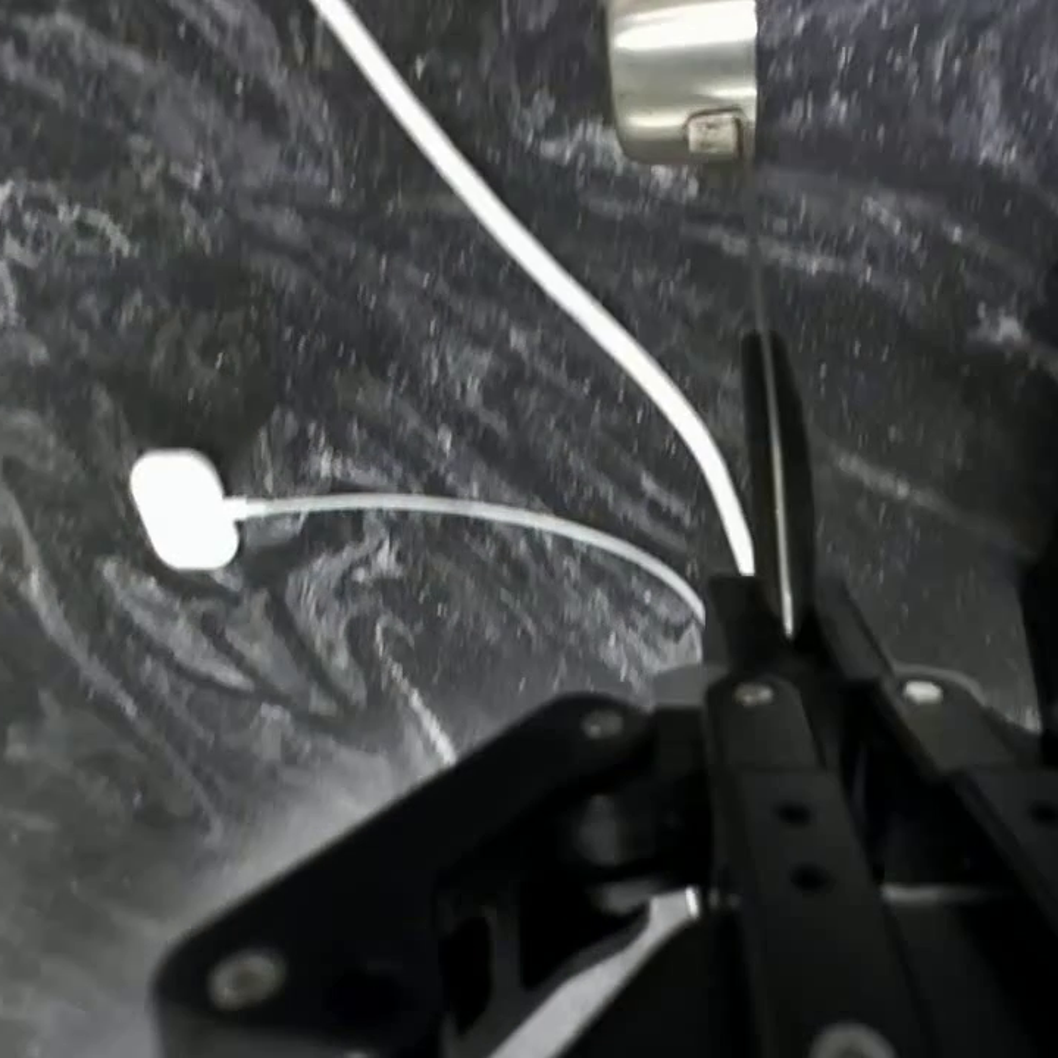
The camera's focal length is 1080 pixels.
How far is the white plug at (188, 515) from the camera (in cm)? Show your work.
Actual span ≈ 6.7 cm
Endpoints: (162, 449), (210, 569)
Span in the image = sqrt((210 - 162)^2 + (569 - 449)^2) = 129 px
Distance = focal length * actual span / span in the image = 1080 * 6.7 / 129 = 56.1 cm
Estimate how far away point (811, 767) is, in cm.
10.7
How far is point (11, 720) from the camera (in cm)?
65.4
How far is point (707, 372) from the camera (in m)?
0.433
